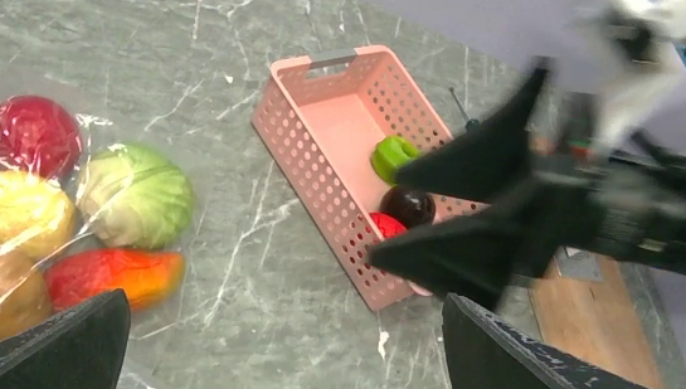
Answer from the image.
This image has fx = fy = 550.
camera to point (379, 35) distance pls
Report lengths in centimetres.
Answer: It's 89.2 centimetres away.
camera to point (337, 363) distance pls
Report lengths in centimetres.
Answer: It's 54.2 centimetres away.
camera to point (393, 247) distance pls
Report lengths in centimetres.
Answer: It's 30.3 centimetres away.
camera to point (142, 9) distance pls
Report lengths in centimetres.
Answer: It's 64.9 centimetres away.
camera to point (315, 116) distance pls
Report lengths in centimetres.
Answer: It's 70.9 centimetres away.
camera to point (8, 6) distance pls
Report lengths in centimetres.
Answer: It's 55.1 centimetres away.
